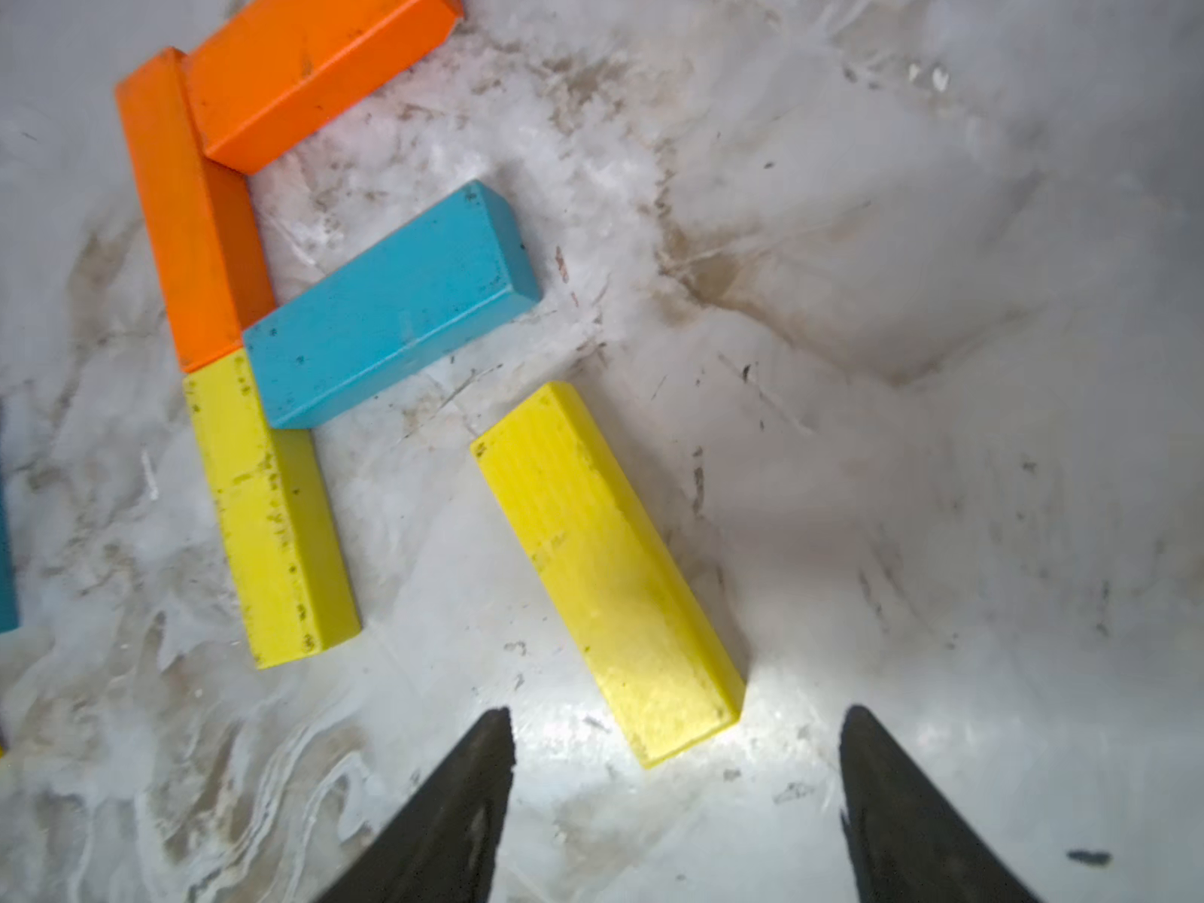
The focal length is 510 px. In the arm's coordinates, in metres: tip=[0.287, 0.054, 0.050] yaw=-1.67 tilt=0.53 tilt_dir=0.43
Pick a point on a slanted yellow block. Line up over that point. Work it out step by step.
Slanted yellow block: at (654, 653)
Where the gripper would land: (710, 677)
Offset right in the picture ~ -0.014 m
Offset up in the picture ~ 0.005 m
Picture right, in the arm's axes = (cos(yaw), sin(yaw)) = (cos(-1.67), sin(-1.67)) = (-0.099, -0.995)
Picture up, in the arm's axes = (-sin(yaw), cos(yaw)) = (0.995, -0.099)
Move = offset right * picture right + offset up * picture up = -0.014 * (-0.099, -0.995) + 0.005 * (0.995, -0.099) = (0.006, 0.013) m
Target = tip + move = (0.287, 0.054) + (0.006, 0.013) = (0.293, 0.067) m
Length of the move = sqrt(0.006**2 + 0.013**2) = 0.014 m
Already lined up (within 0.02 m)? 0.014 < 0.02, so yes
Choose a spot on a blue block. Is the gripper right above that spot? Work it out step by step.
Blue block: at (443, 280)
Where the gripper would land: (710, 677)
Offset right in the picture ~ -0.070 m
Offset up in the picture ~ 0.090 m
Picture right, in the arm's axes = (cos(yaw), sin(yaw)) = (cos(-1.67), sin(-1.67)) = (-0.099, -0.995)
Picture up, in the arm's axes = (-sin(yaw), cos(yaw)) = (0.995, -0.099)
Move = offset right * picture right + offset up * picture up = -0.070 * (-0.099, -0.995) + 0.090 * (0.995, -0.099) = (0.096, 0.061) m
Target = tip + move = (0.287, 0.054) + (0.096, 0.061) = (0.383, 0.115) m
Length of the move = sqrt(0.096**2 + 0.061**2) = 0.114 m
Lined up (within 0.02 m)? 0.114 >= 0.02, so no
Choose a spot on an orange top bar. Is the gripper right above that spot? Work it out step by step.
Orange top bar: at (298, 58)
Where the gripper would land: (710, 677)
Offset right in the picture ~ -0.117 m
Offset up in the picture ~ 0.151 m
Picture right, in the arm's axes = (cos(yaw), sin(yaw)) = (cos(-1.67), sin(-1.67)) = (-0.099, -0.995)
Picture up, in the arm's axes = (-sin(yaw), cos(yaw)) = (0.995, -0.099)
Move = offset right * picture right + offset up * picture up = -0.117 * (-0.099, -0.995) + 0.151 * (0.995, -0.099) = (0.162, 0.101) m
Target = tip + move = (0.287, 0.054) + (0.162, 0.101) = (0.449, 0.155) m
Length of the move = sqrt(0.162**2 + 0.101**2) = 0.191 m
Lined up (within 0.02 m)? 0.191 >= 0.02, so no
